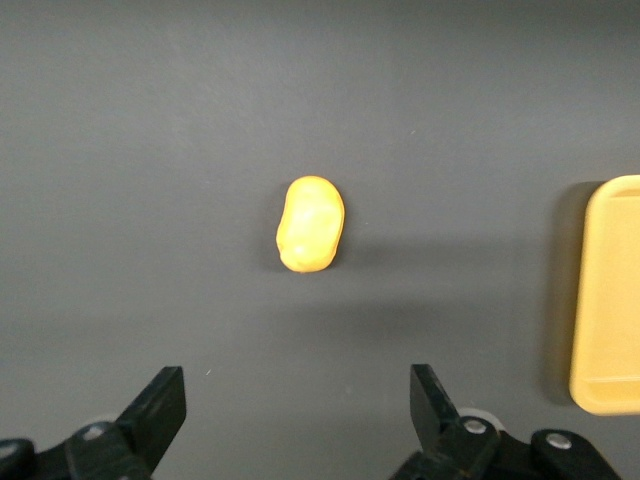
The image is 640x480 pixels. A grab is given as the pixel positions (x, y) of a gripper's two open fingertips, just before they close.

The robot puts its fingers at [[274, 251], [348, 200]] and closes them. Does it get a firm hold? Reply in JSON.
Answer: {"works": true}

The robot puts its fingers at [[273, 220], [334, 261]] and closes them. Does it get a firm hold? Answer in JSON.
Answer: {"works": true}

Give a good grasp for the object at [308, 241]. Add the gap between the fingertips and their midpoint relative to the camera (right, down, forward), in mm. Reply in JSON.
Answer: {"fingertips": [[272, 214], [349, 233]], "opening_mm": 80, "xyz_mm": [-12, -20, 390]}

